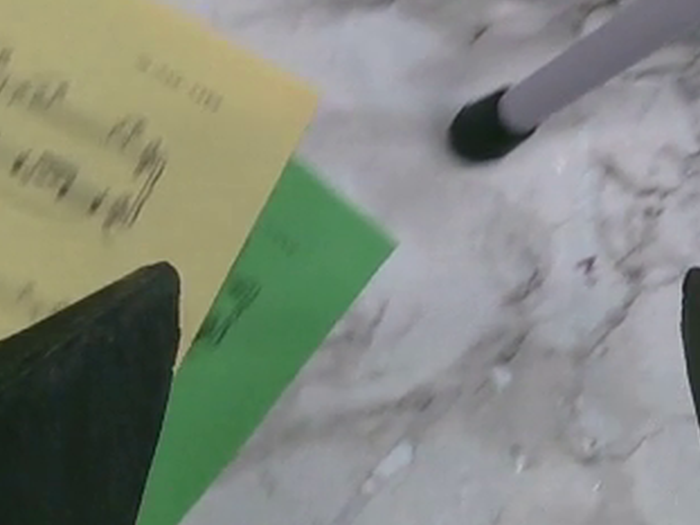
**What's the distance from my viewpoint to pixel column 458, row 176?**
Maybe 10.9 inches.

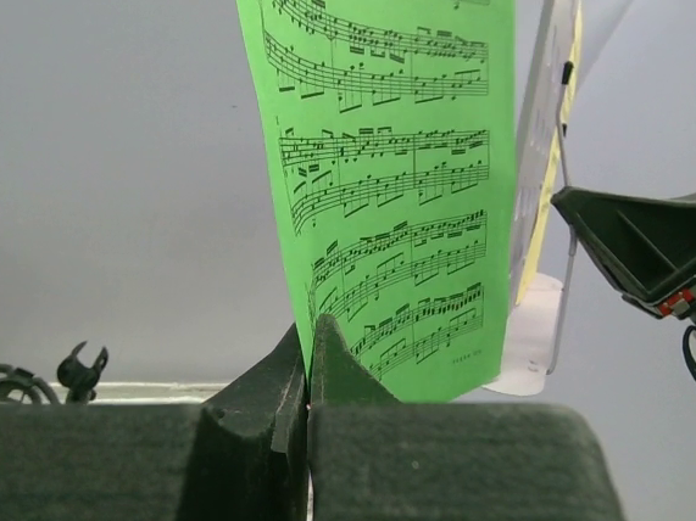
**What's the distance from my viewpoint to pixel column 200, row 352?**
Maybe 32.7 inches.

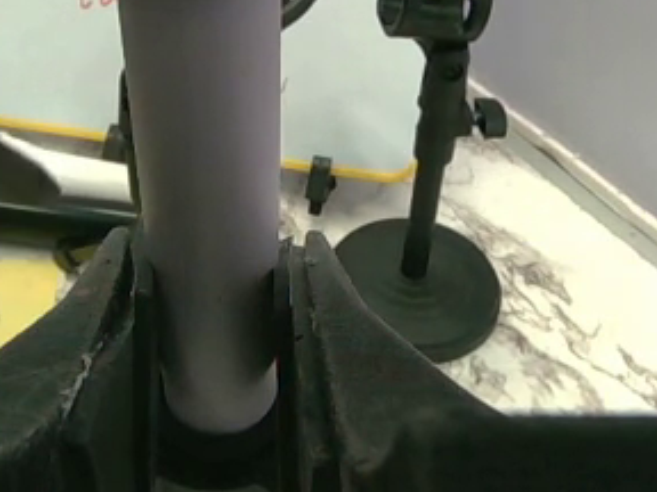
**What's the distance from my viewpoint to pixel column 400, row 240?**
Maybe 23.4 inches.

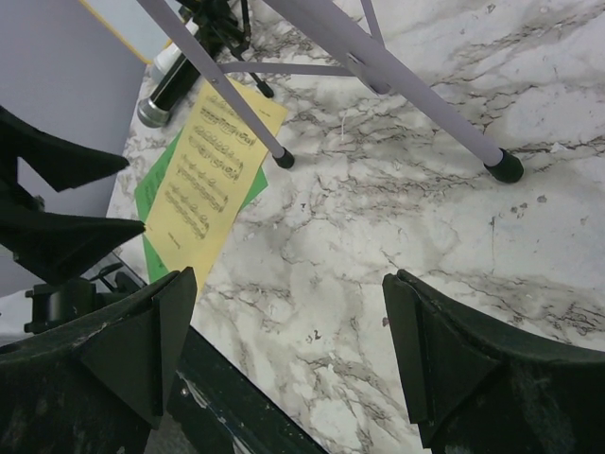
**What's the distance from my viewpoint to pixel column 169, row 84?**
Maybe 22.8 inches.

